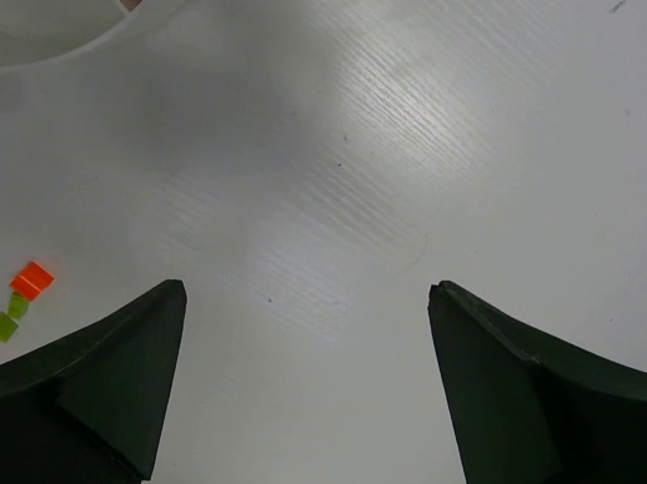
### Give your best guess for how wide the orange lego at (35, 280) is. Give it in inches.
Around 0.8 in, I'd say.

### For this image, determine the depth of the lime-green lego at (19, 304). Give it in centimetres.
It's 28.0 cm away.

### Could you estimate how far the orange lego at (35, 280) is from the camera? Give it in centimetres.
Roughly 27.9 cm from the viewpoint.

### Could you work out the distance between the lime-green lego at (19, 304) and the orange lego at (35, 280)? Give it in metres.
I'd say 0.018 m.

